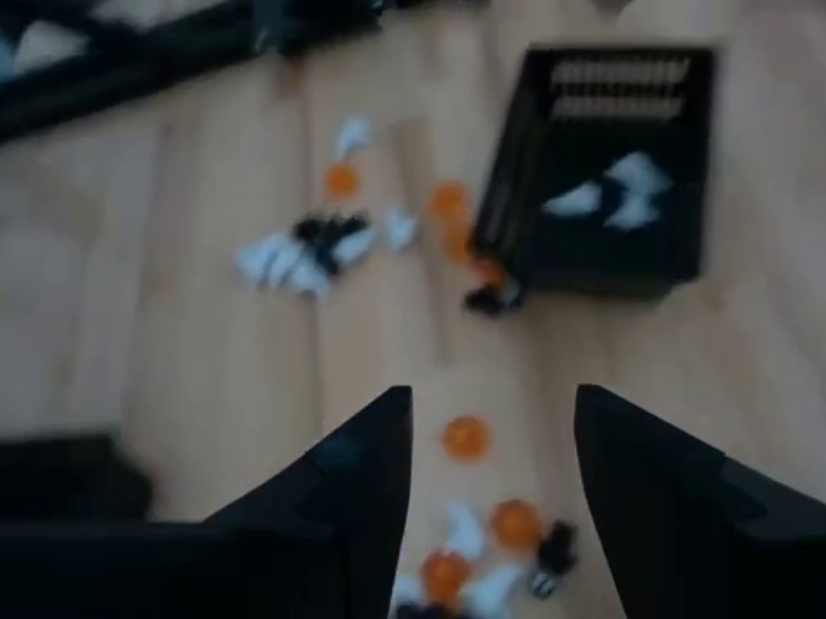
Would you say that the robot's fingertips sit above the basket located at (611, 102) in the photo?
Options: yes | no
no
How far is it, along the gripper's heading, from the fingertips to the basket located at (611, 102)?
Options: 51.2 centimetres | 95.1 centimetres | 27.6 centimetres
27.6 centimetres
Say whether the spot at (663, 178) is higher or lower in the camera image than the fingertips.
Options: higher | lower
higher
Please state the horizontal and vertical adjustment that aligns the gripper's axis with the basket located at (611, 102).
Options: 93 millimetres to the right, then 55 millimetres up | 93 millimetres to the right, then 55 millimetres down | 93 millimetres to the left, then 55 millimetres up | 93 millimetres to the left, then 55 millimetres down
93 millimetres to the right, then 55 millimetres up
